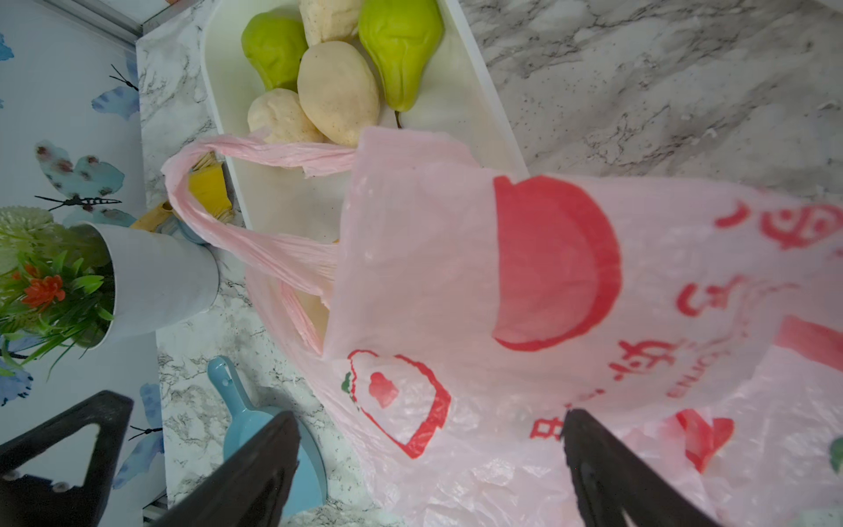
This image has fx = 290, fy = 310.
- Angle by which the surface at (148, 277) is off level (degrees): 77
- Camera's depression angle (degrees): 69
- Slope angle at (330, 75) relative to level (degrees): 12
